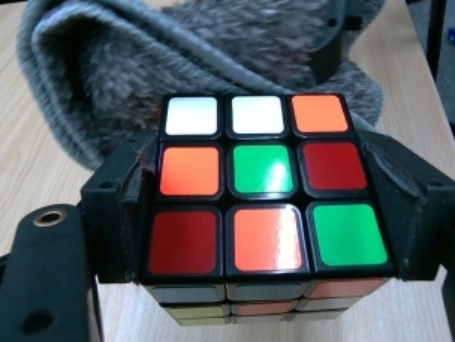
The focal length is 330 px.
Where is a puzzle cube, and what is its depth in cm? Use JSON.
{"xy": [262, 183], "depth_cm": 8.4}
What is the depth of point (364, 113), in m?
0.134
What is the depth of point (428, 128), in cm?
23.1
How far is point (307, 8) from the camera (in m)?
0.106
